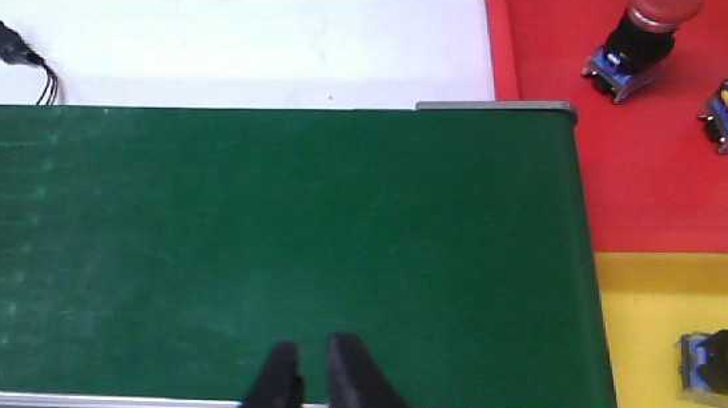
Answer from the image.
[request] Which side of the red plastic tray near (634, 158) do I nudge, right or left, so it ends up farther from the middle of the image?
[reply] Left
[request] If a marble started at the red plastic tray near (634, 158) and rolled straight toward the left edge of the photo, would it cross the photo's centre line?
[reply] Yes
